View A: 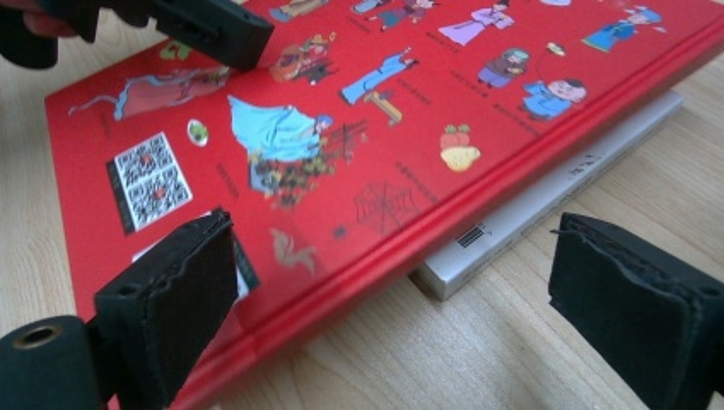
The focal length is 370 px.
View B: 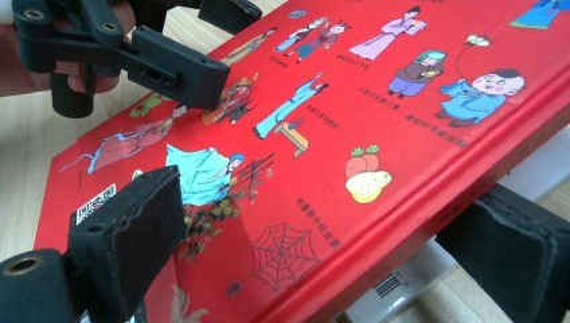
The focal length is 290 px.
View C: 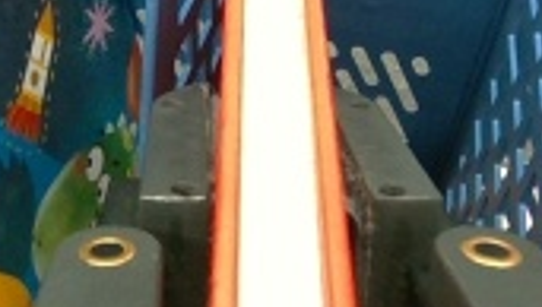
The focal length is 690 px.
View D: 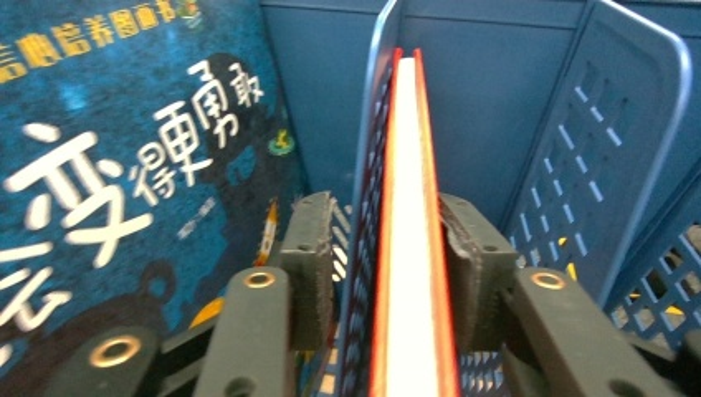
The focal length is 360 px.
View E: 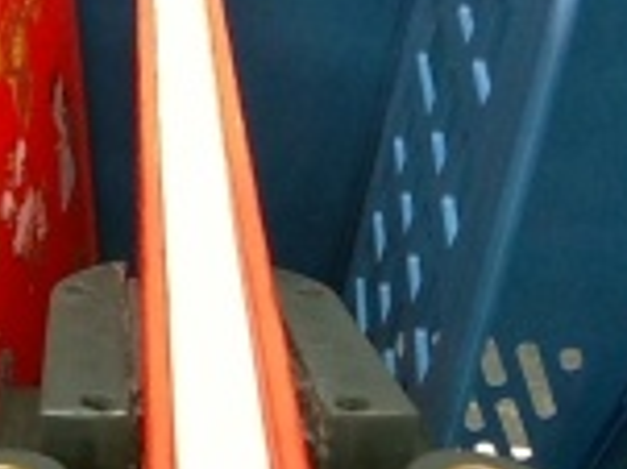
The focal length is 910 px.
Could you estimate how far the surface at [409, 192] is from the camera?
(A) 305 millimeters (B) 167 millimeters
B
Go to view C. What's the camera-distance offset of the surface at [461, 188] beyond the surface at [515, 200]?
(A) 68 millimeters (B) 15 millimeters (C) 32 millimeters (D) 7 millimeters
A
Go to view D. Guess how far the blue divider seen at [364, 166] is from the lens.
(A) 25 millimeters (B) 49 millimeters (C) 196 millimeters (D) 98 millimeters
D
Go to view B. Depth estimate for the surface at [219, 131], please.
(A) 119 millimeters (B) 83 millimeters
A
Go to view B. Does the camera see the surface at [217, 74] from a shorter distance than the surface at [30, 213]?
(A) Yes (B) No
A
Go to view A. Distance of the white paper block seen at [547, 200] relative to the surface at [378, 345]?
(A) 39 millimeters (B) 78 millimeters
B
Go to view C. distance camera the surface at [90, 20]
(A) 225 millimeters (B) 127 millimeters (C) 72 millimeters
A
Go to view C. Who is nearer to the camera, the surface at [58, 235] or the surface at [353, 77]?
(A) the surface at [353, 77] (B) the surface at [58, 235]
B
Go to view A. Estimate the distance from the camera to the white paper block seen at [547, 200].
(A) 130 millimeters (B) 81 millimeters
A
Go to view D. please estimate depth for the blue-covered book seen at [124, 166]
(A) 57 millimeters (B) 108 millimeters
B
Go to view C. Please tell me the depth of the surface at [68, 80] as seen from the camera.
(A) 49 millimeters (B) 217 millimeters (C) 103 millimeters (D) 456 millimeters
B
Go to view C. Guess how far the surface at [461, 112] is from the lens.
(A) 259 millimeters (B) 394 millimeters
A
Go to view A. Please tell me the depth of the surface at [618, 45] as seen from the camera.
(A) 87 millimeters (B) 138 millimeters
B
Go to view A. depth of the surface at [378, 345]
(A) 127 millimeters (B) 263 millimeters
A
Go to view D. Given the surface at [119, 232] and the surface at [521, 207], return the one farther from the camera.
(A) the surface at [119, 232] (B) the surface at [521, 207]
B
